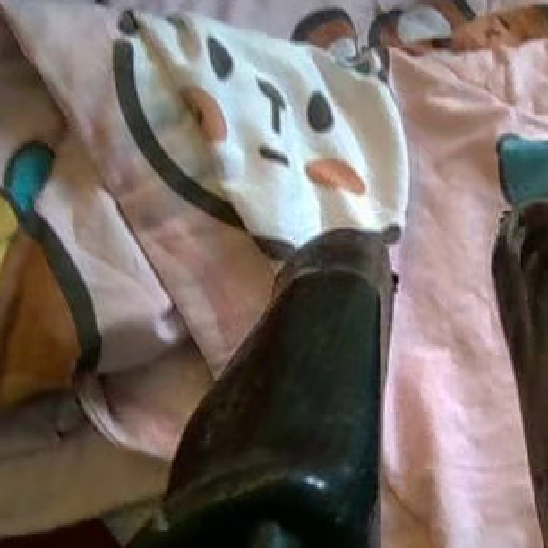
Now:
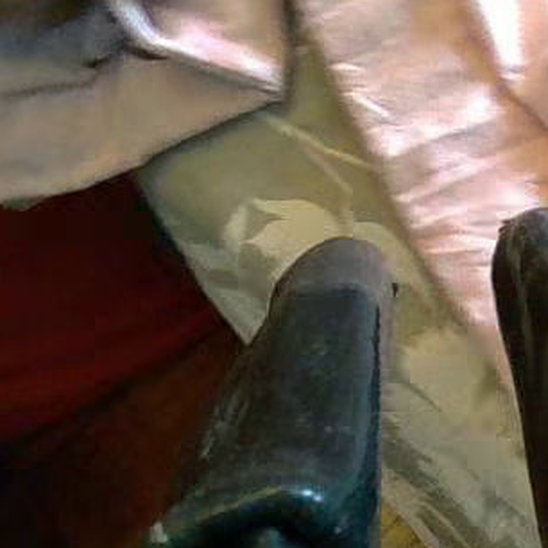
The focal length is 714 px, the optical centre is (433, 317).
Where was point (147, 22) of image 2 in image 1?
[112, 421]
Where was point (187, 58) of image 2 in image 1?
[142, 448]
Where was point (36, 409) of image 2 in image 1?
out of view
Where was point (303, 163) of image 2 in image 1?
hidden
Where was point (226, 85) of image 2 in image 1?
hidden
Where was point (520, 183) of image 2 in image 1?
out of view
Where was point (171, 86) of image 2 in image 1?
[128, 463]
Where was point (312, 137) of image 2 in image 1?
hidden
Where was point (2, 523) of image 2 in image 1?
out of view
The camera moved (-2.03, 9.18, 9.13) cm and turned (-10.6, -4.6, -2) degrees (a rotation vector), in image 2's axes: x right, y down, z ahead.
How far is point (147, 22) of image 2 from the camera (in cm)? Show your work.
In image 1: (112, 421)
Lens distortion: small
Corrected for the turn = (112, 421) rotated by (10.6, 4.6, 2) degrees = (180, 277)
Shift in y = 277 − 22 = 255 px
Pixels from centre = 277 − 317 = -40 px
Depth = (focal length × move down − pixels from centre × move ahead) / shift = (714 × 9.18 − (-40) × 9.13) / 255 = (6554.52 − (-365.2)) / 255 = 6919.72 / 255 = 27.1 cm
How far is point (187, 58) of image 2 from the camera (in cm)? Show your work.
In image 1: (142, 448)
Lens distortion: small
Corrected for the turn = (142, 448) rotated by (10.6, 4.6, 2) degrees = (209, 304)
Shift in y = 304 − 58 = 246 px
Pixels from centre = 304 − 317 = -13 px
Depth = (focal length × move down − pixels from centre × move ahead) / shift = (714 × 9.18 − (-13) × 9.13) / 246 = (6554.52 − (-118.69)) / 246 = 6673.21 / 246 = 27.1 cm
